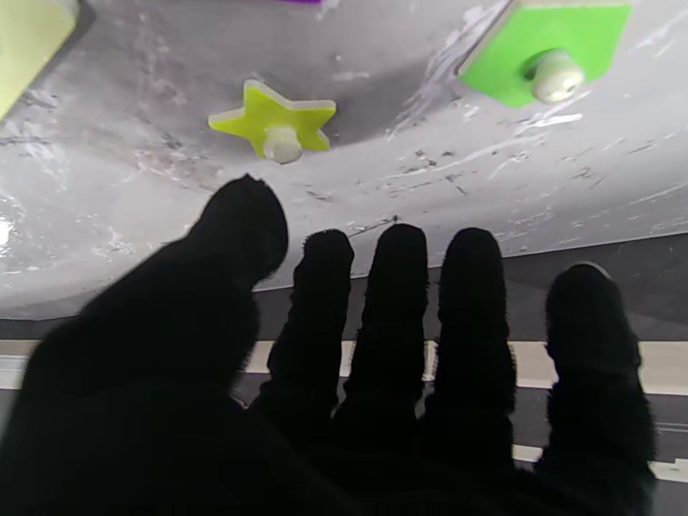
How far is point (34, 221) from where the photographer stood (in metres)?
0.233

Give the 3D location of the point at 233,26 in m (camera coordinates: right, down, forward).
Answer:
(-0.028, -0.059, 0.097)

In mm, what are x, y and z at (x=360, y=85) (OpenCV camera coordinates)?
(5, -54, 121)

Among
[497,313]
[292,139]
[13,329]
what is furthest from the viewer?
[13,329]

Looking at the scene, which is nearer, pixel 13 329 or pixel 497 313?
pixel 497 313

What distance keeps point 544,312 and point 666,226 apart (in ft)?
0.358

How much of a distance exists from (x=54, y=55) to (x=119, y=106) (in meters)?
0.024

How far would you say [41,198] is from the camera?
20.0 cm

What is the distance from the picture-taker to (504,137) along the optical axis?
0.153 metres

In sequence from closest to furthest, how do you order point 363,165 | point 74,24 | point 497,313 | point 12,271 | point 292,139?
point 74,24
point 497,313
point 292,139
point 363,165
point 12,271

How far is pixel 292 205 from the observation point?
0.710 ft

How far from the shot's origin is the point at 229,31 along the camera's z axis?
99mm

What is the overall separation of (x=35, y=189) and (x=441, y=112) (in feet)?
0.636

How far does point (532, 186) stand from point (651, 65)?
0.287 feet

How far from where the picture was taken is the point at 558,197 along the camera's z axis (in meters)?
0.216

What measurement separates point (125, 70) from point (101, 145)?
52 millimetres

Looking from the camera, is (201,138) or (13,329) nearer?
(201,138)

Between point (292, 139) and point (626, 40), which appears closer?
point (626, 40)

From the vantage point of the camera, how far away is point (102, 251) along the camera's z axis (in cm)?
30.1

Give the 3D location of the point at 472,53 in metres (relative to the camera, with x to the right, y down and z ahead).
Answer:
(0.036, -0.057, 0.109)

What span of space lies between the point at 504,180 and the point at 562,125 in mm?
47

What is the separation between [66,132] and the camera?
0.142m

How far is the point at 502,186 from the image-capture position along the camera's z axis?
0.658 feet
